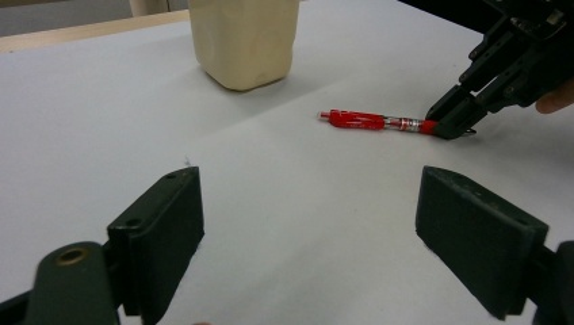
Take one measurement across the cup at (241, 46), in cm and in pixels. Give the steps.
Actual size ≈ 9.6 cm
Endpoints: (194, 46), (291, 46)
Apparent size = 291 - 194 = 97 px
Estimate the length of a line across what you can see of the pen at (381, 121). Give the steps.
Actual size ≈ 10.6 cm
Endpoints: (319, 117), (434, 126)
Apparent size = √((434 - 319)² + (126 - 117)²) = 115 px
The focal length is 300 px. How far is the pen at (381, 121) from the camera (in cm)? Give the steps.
Distance = focal length × actual size / apparent size = 300 × 10.6 / 115 = 27.7 cm
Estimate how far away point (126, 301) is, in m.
0.068
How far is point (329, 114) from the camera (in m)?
0.270
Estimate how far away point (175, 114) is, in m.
0.263
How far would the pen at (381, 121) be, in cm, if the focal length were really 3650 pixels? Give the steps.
Distance = focal length × actual size / apparent size = 3650 × 10.6 / 115 = 336.4 cm
